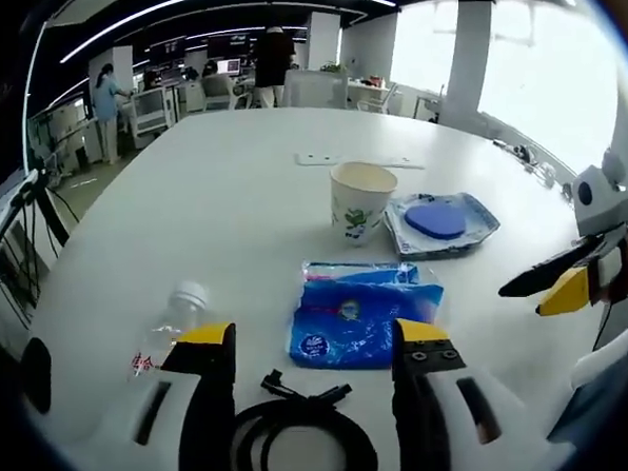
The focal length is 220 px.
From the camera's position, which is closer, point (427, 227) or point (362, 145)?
point (427, 227)

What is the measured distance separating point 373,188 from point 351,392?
0.212 m

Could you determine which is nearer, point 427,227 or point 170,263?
point 170,263

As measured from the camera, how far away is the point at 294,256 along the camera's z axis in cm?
24.2

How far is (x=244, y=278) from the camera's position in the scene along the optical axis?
0.215 meters

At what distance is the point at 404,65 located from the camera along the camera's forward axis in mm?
2948

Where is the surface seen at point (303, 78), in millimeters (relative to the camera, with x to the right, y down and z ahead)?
(-71, -1090, 1272)

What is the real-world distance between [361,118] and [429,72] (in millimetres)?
3156

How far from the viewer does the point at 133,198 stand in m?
0.305

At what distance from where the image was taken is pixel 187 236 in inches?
9.87

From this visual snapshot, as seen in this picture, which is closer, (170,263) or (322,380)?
(322,380)

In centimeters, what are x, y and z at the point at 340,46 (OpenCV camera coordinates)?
(72.5, -503.5, 434.9)

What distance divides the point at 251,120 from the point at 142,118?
2321mm

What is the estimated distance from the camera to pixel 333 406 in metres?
0.123

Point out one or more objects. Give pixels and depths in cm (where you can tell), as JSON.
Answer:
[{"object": "coiled black cable", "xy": [305, 440]}, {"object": "blue tissue pack", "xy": [358, 313], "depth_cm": 17.9}, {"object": "clear water bottle", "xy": [164, 339]}, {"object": "paper cup", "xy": [361, 199], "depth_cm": 20.8}, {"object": "white table", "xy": [233, 187], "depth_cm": 34.0}, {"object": "thin white strip", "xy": [315, 159], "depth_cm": 43.0}]

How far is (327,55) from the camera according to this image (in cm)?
428.0

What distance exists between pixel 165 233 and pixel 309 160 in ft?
0.972

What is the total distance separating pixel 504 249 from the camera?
0.270 metres
